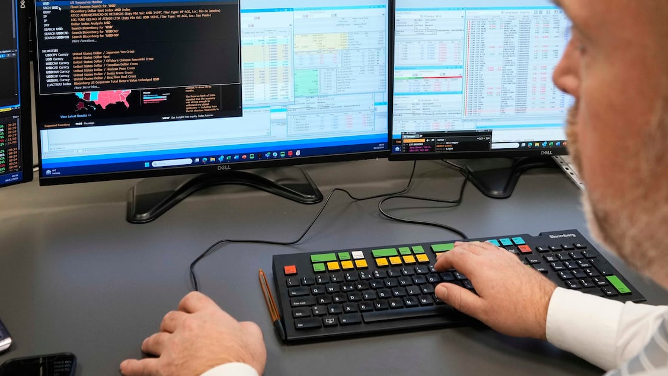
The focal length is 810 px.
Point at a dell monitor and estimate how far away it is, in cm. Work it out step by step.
Location: (209, 76)
Edges: (38, 91), (385, 65)
Apparent size = √((385 - 38)² + (91 - 65)²) = 348 px
True size ≈ 52.4 cm
Depth = focal length × true size / apparent size = 810 × 52.4 / 348 = 122.0 cm
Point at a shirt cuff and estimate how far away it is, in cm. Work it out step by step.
Location: (584, 326)
Edges: (550, 296), (616, 354)
Apparent size = √((616 - 550)² + (354 - 296)²) = 88 px
True size ≈ 9.6 cm
Depth = focal length × true size / apparent size = 810 × 9.6 / 88 = 88.4 cm
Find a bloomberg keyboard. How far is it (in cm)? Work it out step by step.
Location: (413, 284)
Edges: (279, 298), (609, 264)
Apparent size = √((609 - 279)² + (298 - 264)²) = 332 px
True size ≈ 40.7 cm
Depth = focal length × true size / apparent size = 810 × 40.7 / 332 = 99.3 cm
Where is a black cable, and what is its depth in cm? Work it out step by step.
Location: (306, 229)
Edges: (189, 269), (413, 176)
Apparent size = √((413 - 189)² + (269 - 176)²) = 243 px
True size ≈ 33.4 cm
Depth = focal length × true size / apparent size = 810 × 33.4 / 243 = 111.3 cm
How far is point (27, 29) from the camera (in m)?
1.158
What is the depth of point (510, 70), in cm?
127.7
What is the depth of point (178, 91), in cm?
121.8
